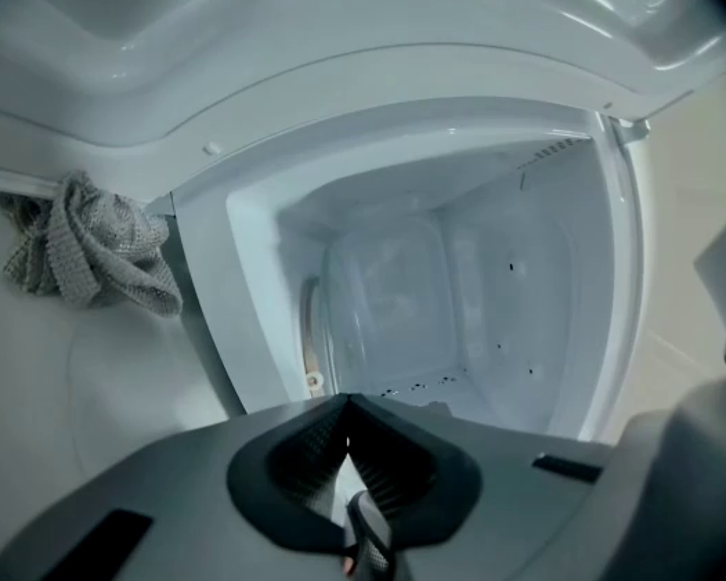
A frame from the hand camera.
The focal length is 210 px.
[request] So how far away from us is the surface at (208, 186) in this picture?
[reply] 6.0 cm.
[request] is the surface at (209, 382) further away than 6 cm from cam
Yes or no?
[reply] Yes.
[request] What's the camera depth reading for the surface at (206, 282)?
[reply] 7.3 cm.
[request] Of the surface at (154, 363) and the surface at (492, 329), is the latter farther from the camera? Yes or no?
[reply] Yes.
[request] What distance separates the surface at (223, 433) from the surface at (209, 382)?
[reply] 4.5 cm.
